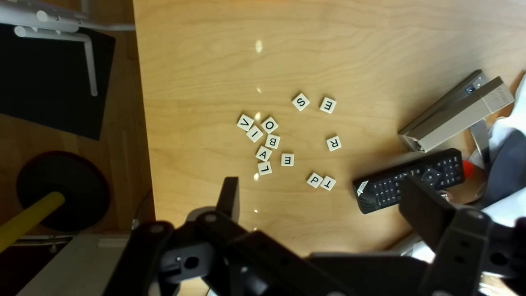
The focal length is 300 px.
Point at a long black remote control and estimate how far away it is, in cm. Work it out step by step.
Pixel: (394, 187)
Endpoints: (356, 197), (462, 163)
Size in the image = √((462 - 356)² + (197 - 163)²) = 111 px
Physical size ≈ 15.2 cm
Distance from the camera = focal length · physical size / size in the image = 300 · 15.2 / 111 = 41.1 cm
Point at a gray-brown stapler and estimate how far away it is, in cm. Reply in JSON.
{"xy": [456, 114], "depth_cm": 38.7}
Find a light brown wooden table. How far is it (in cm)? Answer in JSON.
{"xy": [197, 74], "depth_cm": 41.0}
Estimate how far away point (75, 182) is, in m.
1.25
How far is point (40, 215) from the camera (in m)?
1.17
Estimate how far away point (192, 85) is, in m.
0.41
